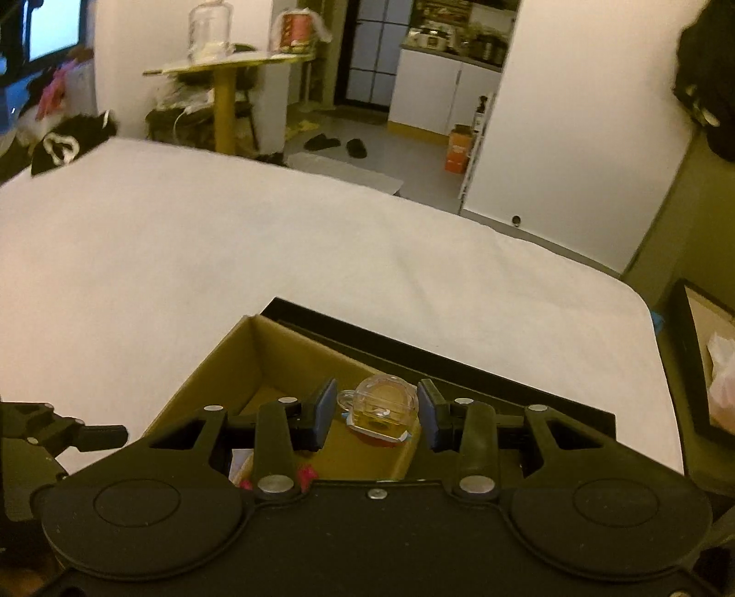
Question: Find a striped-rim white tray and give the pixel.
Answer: No striped-rim white tray in view, so I can't say.

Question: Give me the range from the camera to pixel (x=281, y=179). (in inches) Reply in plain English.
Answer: Close to 25.1 in.

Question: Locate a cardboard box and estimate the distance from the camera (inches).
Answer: (x=257, y=363), 11.1 in

